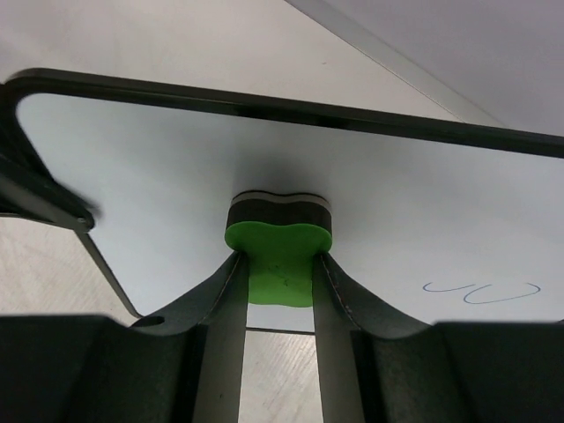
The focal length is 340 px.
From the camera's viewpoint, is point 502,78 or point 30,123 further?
point 502,78

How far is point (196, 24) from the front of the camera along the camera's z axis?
309 mm

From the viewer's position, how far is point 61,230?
0.281 meters

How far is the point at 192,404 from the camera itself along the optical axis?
0.063 m

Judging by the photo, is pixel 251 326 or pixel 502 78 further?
pixel 502 78

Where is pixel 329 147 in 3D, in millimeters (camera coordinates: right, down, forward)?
(15, -23, 114)

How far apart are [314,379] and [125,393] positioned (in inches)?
11.08

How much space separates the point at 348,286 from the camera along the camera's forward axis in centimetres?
9.9

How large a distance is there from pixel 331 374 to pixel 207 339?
3.6 centimetres

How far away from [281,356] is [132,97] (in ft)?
0.811

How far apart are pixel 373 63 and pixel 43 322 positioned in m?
0.346

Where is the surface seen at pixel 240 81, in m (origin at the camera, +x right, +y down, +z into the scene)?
(-0.039, -0.121, 0.308)

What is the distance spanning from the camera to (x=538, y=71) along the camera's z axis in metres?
0.278

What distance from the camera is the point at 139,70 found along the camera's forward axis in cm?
30.0

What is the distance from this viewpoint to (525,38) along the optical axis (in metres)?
0.260

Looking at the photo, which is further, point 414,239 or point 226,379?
point 414,239

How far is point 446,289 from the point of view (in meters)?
0.179

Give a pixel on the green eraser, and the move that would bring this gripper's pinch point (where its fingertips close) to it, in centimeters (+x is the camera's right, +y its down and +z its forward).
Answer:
(280,259), offset (0.0, 0.0, -1.0)
